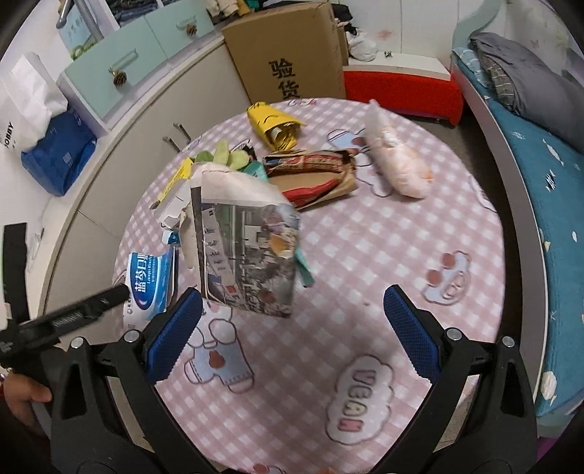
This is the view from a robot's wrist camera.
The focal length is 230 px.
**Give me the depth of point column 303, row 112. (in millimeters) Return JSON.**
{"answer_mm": 359}

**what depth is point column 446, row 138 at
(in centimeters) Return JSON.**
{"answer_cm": 113.2}

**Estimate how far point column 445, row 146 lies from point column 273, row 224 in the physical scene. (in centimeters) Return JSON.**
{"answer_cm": 27.3}

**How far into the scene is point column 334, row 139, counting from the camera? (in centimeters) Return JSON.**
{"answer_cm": 30.9}

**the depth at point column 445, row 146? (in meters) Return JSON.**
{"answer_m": 0.260}

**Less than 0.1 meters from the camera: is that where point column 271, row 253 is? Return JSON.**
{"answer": false}

